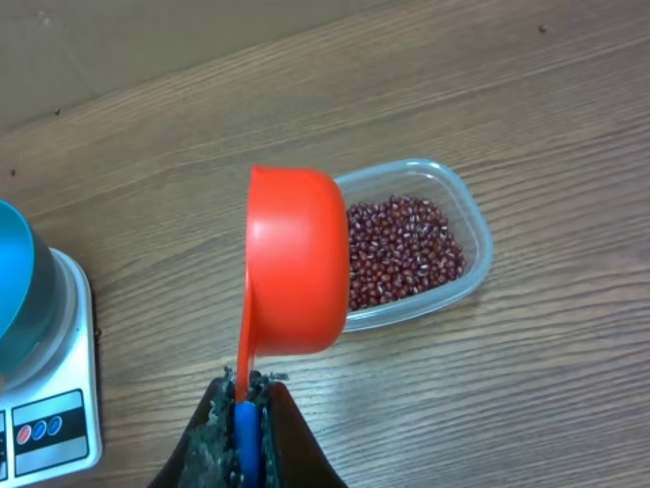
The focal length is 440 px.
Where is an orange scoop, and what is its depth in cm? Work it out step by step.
Pixel: (295, 300)
Edges: (245, 283), (346, 291)
Apparent span = √((346 - 245)² + (291 - 283)²) = 101 px
Real span ≈ 2.2 cm
Distance from the camera = focal length × real span / apparent span = 440 × 2.2 / 101 = 9.6 cm
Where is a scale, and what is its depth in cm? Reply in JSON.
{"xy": [39, 433], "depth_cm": 36.8}
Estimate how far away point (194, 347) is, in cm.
39.3
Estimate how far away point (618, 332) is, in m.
0.329
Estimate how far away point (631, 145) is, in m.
0.392
